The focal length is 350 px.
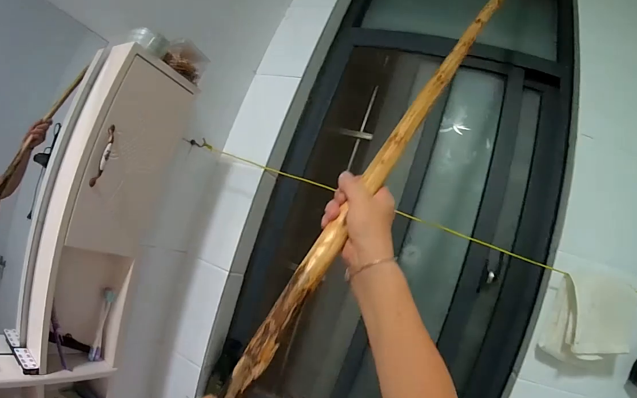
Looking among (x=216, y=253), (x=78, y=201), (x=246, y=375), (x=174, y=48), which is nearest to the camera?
(x=246, y=375)

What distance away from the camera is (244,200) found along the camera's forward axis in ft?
3.07

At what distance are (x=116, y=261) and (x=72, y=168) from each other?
0.779 feet

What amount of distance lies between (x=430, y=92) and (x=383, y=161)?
0.16m

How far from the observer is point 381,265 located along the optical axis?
36.5 centimetres

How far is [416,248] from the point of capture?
846 mm

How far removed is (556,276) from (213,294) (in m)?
0.85

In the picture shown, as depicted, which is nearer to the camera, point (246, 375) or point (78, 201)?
point (246, 375)

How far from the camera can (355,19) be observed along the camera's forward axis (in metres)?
1.10

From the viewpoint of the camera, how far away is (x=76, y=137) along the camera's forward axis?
56.9 centimetres

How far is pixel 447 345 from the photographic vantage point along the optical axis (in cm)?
77.9

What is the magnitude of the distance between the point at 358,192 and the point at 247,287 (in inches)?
27.99

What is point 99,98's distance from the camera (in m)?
0.57

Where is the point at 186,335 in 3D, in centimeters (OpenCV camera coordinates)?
(-38.5, 37.9, 90.1)

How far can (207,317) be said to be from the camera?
0.89 meters

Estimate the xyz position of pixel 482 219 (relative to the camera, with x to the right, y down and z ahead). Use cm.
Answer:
(41.2, 4.5, 82.0)

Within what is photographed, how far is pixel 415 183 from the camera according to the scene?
891 millimetres

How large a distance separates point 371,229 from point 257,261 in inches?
27.34

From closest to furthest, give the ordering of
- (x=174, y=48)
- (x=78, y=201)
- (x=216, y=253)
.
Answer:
(x=78, y=201)
(x=174, y=48)
(x=216, y=253)

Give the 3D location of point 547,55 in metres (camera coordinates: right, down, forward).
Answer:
(0.671, -0.456, 0.833)

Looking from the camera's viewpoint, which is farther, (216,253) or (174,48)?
(216,253)

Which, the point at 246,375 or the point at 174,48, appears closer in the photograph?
the point at 246,375

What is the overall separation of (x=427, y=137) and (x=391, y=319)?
26.49 inches
